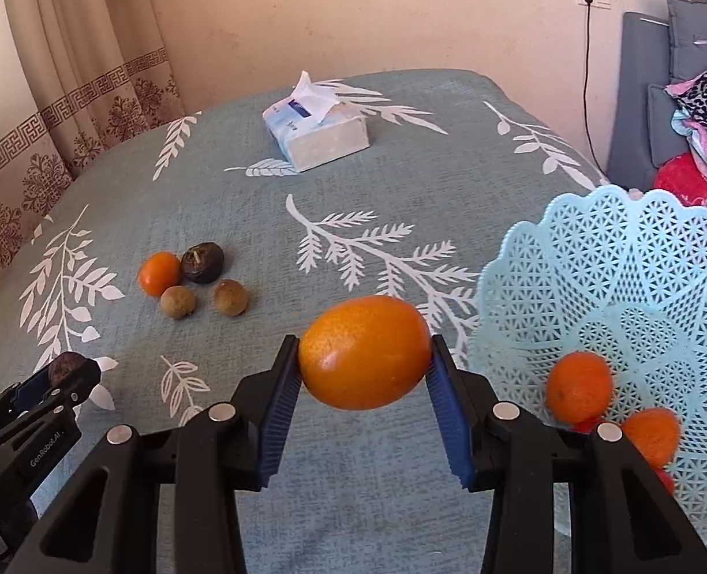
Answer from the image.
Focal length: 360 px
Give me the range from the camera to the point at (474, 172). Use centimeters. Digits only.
31.9

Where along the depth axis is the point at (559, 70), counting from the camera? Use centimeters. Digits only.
97.4

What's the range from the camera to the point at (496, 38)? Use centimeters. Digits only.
90.9

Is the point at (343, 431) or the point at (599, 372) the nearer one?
point at (599, 372)

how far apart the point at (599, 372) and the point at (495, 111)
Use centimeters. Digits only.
38.7

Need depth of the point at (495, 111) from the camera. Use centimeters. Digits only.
40.2

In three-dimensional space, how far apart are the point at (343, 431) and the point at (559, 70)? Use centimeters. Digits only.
141.0

